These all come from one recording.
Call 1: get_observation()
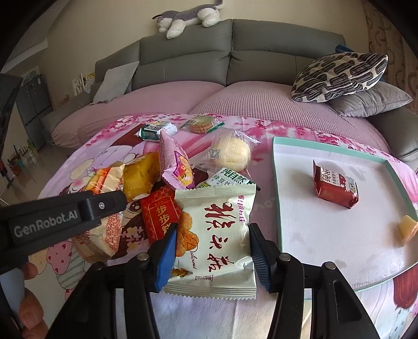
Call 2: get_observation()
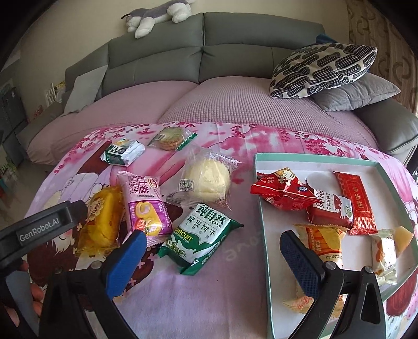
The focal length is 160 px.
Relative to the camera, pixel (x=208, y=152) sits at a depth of 0.193 m.
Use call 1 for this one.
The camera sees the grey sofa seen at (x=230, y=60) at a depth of 0.775 m.
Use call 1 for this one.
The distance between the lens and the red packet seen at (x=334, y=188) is 0.162 m.
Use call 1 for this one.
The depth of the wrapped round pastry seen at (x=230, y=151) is 0.213 m.
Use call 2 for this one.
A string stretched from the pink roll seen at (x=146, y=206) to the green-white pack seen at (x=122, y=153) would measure 0.133 m.
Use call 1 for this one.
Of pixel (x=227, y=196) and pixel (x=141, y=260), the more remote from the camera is pixel (x=227, y=196).
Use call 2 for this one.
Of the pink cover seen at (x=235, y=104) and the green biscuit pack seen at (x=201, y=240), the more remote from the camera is the pink cover.
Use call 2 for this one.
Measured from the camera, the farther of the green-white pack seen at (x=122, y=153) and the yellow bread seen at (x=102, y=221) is the green-white pack.
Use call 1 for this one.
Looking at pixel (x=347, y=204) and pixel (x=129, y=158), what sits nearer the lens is pixel (x=347, y=204).
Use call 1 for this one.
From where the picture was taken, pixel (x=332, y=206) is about 0.170 m away.
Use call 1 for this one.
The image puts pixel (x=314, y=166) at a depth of 0.196 m.
